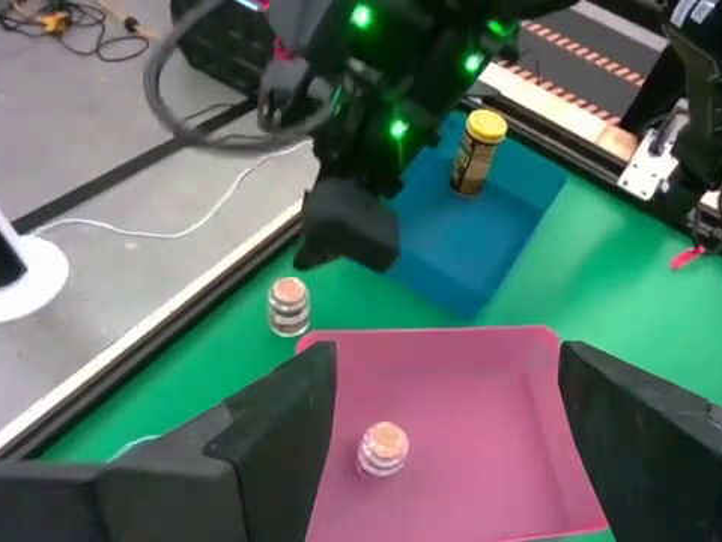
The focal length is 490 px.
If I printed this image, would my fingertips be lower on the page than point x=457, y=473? no
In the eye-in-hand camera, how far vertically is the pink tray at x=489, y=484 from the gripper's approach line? down: 28.1 cm
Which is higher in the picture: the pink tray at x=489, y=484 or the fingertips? the fingertips
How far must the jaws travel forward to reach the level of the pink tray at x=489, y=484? 26.3 cm
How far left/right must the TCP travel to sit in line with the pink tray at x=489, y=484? right: 6.7 cm
